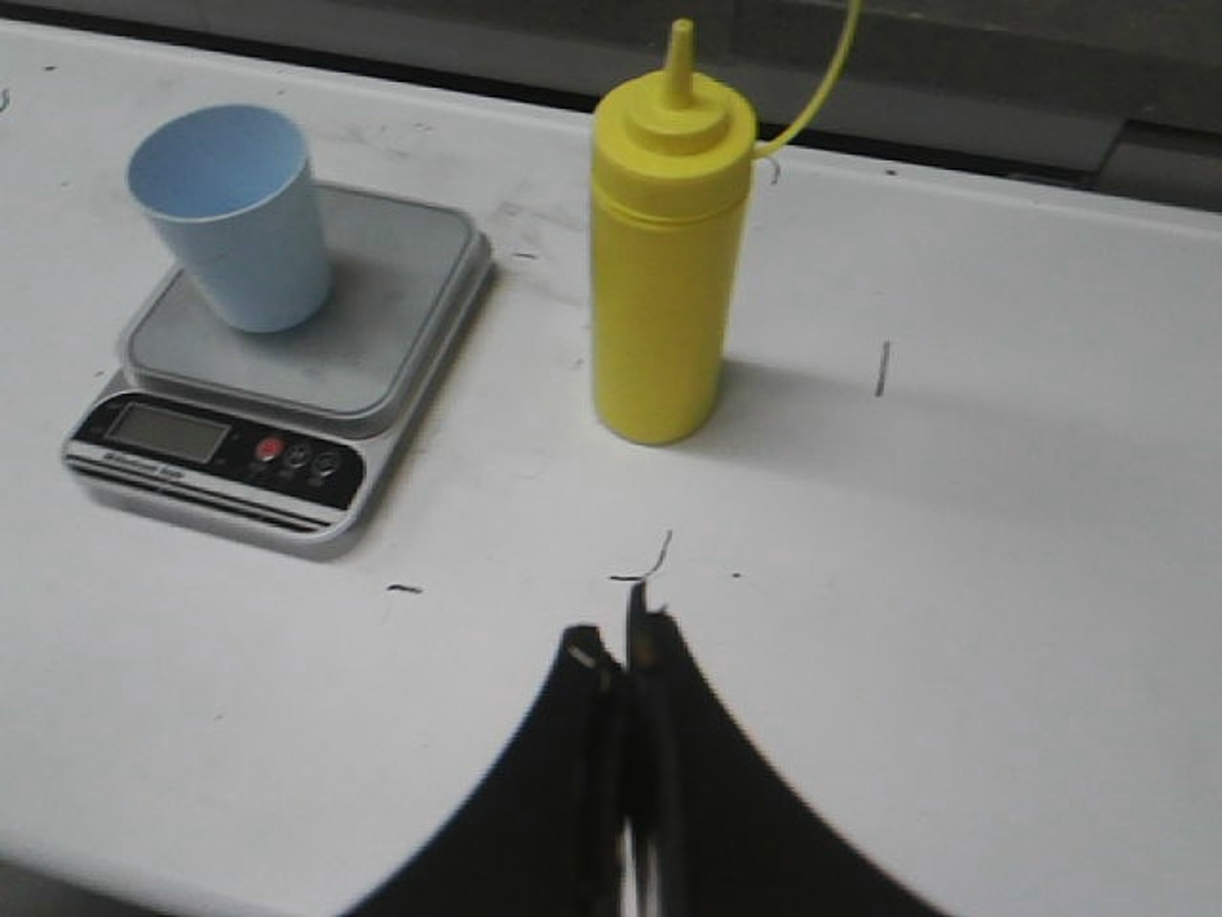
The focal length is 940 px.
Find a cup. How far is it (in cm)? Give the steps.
Position in the image: (222, 182)
Endpoints: (178, 259), (310, 171)
Size in the image = sqrt((310 - 178)^2 + (259 - 171)^2) = 159 px
True size ≈ 6.8 cm
Distance from the camera = focal length * true size / size in the image = 940 * 6.8 / 159 = 40.2 cm
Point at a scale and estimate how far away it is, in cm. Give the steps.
Position in the image: (252, 438)
Endpoints: (156, 290), (413, 426)
Size in the image = sqrt((413 - 156)^2 + (426 - 290)^2) = 291 px
True size ≈ 15.0 cm
Distance from the camera = focal length * true size / size in the image = 940 * 15.0 / 291 = 48.5 cm
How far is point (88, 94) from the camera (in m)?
0.63
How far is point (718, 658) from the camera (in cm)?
40.0
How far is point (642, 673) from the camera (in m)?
0.10
